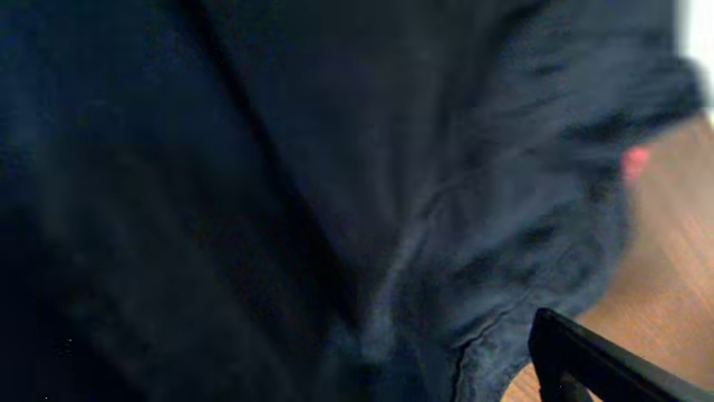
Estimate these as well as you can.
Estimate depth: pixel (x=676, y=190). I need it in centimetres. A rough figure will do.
46cm, roughly.
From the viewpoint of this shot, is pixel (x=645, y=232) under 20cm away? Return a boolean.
False
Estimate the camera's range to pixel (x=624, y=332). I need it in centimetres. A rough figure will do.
Pixel (x=624, y=332) sits about 51cm away.
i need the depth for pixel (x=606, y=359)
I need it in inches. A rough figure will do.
3in, roughly.
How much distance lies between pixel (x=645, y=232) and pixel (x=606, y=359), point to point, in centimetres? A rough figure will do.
51cm
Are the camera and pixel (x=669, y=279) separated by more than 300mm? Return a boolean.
True
